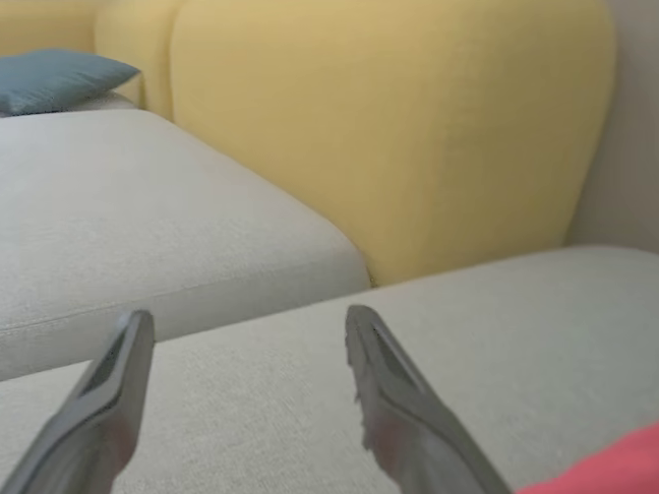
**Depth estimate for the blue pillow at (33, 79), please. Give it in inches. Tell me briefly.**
53.7 inches from the camera.

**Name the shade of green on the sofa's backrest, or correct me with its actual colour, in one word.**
Yellow

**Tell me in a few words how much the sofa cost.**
Can't tell from the photo.

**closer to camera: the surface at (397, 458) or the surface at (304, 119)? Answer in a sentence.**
The surface at (397, 458) is in front.

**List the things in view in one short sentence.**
There is a sofa with light grey seats and a yellow back, a blue pillow, two gripper fingers and part of something red.

